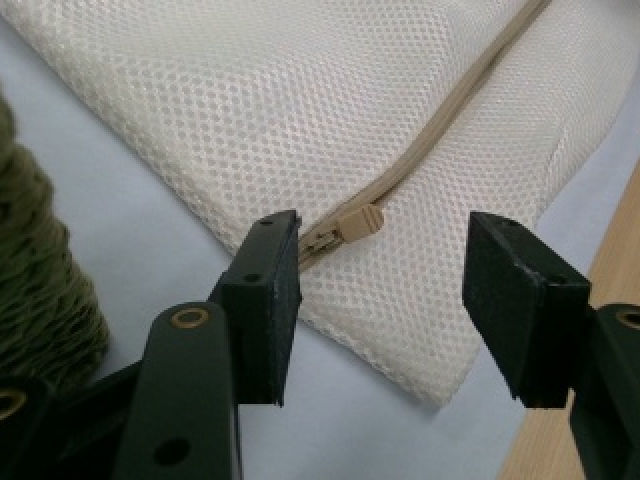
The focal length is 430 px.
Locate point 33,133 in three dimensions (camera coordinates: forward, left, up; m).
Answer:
(0.151, 0.098, 0.037)

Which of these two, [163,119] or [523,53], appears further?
[523,53]

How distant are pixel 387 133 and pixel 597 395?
0.136 m

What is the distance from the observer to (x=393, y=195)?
0.577 feet

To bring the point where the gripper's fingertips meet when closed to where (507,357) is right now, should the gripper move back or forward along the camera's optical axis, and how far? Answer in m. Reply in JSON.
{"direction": "back", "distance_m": 0.026}

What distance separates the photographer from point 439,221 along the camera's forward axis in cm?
18.0

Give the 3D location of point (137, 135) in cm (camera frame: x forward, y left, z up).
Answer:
(16.1, 6.7, 3.9)

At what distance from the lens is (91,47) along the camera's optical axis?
0.164 metres

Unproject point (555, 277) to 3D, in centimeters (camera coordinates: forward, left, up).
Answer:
(7.7, -4.3, -0.7)

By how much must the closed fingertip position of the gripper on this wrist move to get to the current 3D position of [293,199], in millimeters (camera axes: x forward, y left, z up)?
(53, 25, 22)

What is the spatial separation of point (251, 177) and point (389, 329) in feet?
0.254

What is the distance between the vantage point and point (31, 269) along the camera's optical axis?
0.208 ft

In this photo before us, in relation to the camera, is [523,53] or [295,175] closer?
[295,175]

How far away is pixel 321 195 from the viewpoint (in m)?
0.166

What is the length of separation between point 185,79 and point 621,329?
0.164 m

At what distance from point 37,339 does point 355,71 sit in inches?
6.38

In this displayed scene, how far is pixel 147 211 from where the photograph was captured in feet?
0.506

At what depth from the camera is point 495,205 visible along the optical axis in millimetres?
191

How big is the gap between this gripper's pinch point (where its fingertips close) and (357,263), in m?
0.050

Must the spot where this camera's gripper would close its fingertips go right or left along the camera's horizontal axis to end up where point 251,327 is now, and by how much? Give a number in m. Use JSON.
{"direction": "left", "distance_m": 0.028}

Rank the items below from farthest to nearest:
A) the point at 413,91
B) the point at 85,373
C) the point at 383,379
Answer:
the point at 413,91, the point at 383,379, the point at 85,373

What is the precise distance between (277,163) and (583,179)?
0.579ft

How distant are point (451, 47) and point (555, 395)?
0.608ft

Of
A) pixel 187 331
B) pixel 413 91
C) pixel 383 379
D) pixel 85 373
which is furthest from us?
pixel 413 91

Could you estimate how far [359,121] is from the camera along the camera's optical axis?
0.603 ft

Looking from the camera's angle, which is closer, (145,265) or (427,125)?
(145,265)

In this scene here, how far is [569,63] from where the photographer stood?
248 millimetres
